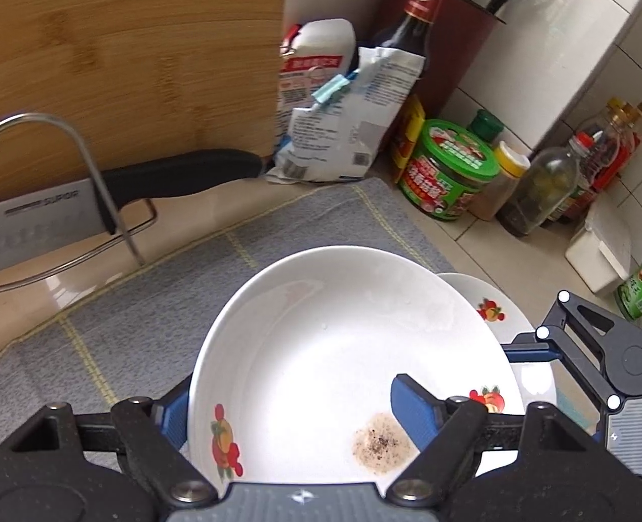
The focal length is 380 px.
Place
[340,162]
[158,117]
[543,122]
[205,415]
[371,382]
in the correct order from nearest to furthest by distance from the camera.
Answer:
1. [205,415]
2. [371,382]
3. [158,117]
4. [340,162]
5. [543,122]

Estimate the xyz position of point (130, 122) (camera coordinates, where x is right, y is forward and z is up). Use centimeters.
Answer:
(-11.4, 19.9, 8.7)

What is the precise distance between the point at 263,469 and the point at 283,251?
0.20m

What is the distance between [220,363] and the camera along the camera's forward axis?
13.5 centimetres

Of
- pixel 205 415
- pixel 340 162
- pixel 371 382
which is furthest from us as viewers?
pixel 340 162

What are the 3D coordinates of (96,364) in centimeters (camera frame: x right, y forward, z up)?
(-14.4, 20.6, -6.4)

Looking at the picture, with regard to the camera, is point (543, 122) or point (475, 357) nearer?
point (475, 357)

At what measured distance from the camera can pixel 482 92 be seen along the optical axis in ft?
1.46

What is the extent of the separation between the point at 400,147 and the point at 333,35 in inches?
5.63

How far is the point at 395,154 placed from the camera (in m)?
0.41

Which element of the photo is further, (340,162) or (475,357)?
(340,162)

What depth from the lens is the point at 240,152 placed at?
26.1 cm

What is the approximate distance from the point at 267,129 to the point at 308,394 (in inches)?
8.41

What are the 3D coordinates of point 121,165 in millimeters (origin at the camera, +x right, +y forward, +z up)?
(-123, 208, 62)

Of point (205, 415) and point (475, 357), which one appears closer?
point (205, 415)

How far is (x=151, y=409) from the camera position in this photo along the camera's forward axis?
95mm

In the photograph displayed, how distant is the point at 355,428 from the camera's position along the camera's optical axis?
16.2 cm

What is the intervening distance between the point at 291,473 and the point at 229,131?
230 millimetres

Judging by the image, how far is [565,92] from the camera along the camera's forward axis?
0.36 metres

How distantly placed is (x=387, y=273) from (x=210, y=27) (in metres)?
0.19

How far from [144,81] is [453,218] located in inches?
14.07

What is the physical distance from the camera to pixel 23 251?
173 mm

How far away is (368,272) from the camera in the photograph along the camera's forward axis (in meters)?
0.18
